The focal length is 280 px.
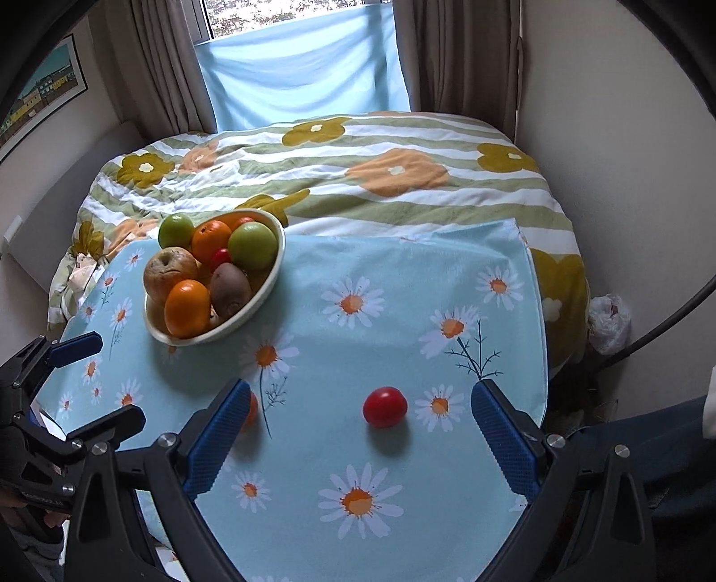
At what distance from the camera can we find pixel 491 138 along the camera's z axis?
2.701 ft

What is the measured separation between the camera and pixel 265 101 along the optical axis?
1168 mm

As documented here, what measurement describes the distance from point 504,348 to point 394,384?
0.107m

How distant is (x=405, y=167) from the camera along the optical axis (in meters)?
0.704

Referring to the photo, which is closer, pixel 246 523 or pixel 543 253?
pixel 246 523

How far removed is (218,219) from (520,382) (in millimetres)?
405

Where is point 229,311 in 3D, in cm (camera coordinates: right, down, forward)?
(-12.4, 0.5, 24.5)

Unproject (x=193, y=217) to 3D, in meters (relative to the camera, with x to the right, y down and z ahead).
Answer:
(-0.538, -0.288, 0.745)

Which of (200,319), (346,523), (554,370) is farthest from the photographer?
(554,370)

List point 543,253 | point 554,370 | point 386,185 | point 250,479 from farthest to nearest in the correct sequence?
point 386,185 → point 554,370 → point 543,253 → point 250,479

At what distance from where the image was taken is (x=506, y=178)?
622 millimetres

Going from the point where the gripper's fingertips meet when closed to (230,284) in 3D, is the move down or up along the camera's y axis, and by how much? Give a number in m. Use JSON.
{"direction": "up", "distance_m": 0.057}

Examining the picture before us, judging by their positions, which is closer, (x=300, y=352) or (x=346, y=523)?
(x=346, y=523)

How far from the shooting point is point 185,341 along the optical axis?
225mm

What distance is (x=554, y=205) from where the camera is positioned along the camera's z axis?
534mm

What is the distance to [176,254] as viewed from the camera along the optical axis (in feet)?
0.851

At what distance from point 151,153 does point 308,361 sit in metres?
1.508

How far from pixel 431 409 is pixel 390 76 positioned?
1.529 m

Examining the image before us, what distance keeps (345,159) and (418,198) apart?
31.1cm

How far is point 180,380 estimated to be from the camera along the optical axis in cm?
24.3

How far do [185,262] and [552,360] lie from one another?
686 mm

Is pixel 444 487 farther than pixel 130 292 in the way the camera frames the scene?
No

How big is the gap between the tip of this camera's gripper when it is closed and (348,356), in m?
0.113

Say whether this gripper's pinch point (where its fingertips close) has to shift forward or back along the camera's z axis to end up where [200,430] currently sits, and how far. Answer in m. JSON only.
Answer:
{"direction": "back", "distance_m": 0.057}

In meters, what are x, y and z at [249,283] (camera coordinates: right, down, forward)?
(-0.120, -0.025, 0.285)

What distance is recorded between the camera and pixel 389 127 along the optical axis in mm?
867

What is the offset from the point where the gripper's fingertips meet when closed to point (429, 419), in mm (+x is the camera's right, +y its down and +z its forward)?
(56, 54, 73)
